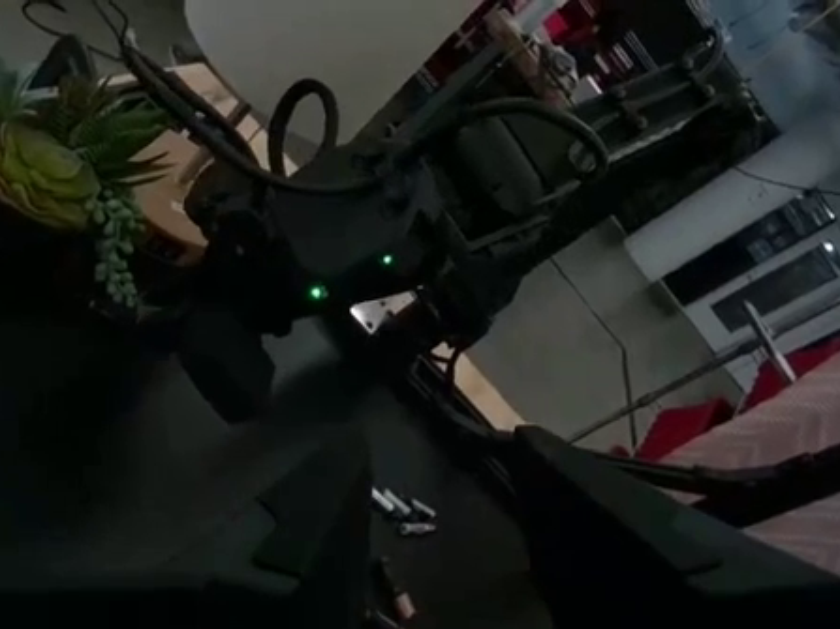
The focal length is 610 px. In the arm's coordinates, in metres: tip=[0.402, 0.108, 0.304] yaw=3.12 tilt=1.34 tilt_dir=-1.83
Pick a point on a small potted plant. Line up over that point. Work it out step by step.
Small potted plant: at (55, 168)
Going straight down, the gripper lands: below the image
Error right in the image: about -0.105 m
Error up in the image: about 0.288 m
Image right, in the arm's axes = (cos(yaw), sin(yaw)) = (cos(3.12), sin(3.12)) = (-1.000, 0.022)
Image up, in the arm's axes = (-sin(yaw), cos(yaw)) = (-0.022, -1.000)
Move = error right * image right + error up * image up = -0.105 * (-1.000, 0.022) + 0.288 * (-0.022, -1.000) = (0.099, -0.290) m
Target = tip + move = (0.402, 0.108) + (0.099, -0.290) = (0.501, -0.182) m
Length of the move = sqrt(0.099^2 + (-0.290)^2) = 0.306 m
Lined up already (within 0.02 m)? 0.306 >= 0.02, so no
